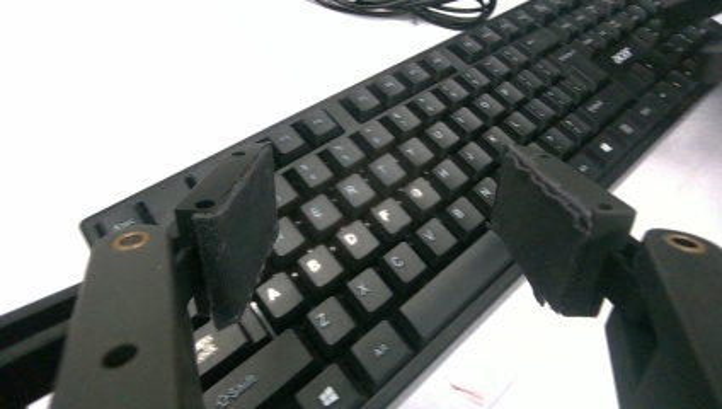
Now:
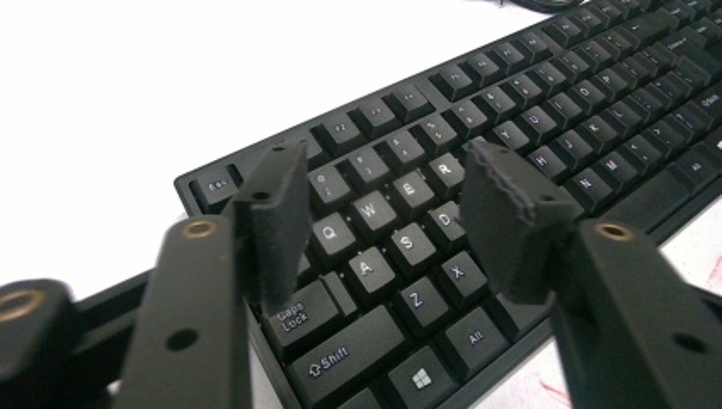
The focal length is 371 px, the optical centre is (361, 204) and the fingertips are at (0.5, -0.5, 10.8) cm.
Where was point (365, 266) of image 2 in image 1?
[273, 292]
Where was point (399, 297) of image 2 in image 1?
[306, 319]
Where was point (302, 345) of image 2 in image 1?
[212, 376]
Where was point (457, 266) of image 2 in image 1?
[363, 283]
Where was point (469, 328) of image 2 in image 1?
[374, 342]
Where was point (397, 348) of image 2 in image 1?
[304, 369]
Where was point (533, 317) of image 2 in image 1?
[436, 325]
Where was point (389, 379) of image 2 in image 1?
[296, 400]
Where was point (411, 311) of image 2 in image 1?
[317, 331]
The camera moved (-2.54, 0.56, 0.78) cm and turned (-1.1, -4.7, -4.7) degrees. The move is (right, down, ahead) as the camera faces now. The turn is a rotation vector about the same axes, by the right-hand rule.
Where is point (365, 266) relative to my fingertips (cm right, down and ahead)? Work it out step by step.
Same point in image 1: (273, 292)
Lens distortion: small
Without the rotation = (273, 292) rotated by (1.1, 4.7, 4.7) degrees = (298, 277)
Parallax in x = 298 - 365 = -67 px
Pixels from centre = 298 - 361 = -63 px
Depth = (focal length * move right - pixels from centre * move ahead) / parallax = (371 * (-2.54) - (-63) * 0.78) / (-67) = (-942.34 - (-49.14)) / (-67) = -893.2 / (-67) = 13.3 cm
Right of the camera = (x - centre x) * depth / focal length = (365 - 361) * 13.3 / 371 = 0.1 cm
Down from the camera = (y - centre y) * depth / focal length = (266 - 204) * 13.3 / 371 = 2.2 cm
Offset = (right, down, depth) - fingertips = (0.1, 2.2, 13.3) - (0.5, -0.5, 10.8) = (-0.4, 2.7, 2.5) cm
Would closing now pinch that exact spot? no
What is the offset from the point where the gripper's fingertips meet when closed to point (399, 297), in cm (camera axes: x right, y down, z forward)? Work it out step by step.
Same point in image 1: (306, 319)
Lens distortion: small
Without the rotation = (306, 319) rotated by (1.1, 4.7, 4.7) degrees = (328, 307)
Parallax in x = 328 - 399 = -71 px
Pixels from centre = 328 - 361 = -33 px
Depth = (focal length * move right - pixels from centre * move ahead) / parallax = (371 * (-2.54) - (-33) * 0.78) / (-71) = (-942.34 - (-25.74)) / (-71) = -916.6 / (-71) = 12.9 cm
Right of the camera = (x - centre x) * depth / focal length = (399 - 361) * 12.9 / 371 = 1.3 cm
Down from the camera = (y - centre y) * depth / focal length = (297 - 204) * 12.9 / 371 = 3.2 cm
Offset = (right, down, depth) - fingertips = (1.3, 3.2, 12.9) - (0.5, -0.5, 10.8) = (0.8, 3.7, 2.1) cm
Would closing now pinch that exact spot? no
